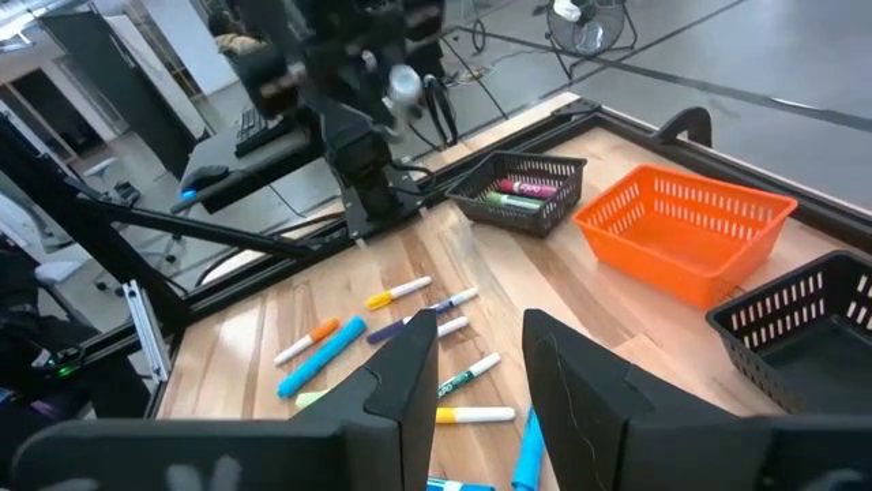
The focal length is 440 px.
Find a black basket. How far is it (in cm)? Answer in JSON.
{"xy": [527, 168], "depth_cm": 60.4}
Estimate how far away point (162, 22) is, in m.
4.120
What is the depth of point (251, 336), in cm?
60.0
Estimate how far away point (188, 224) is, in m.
0.610
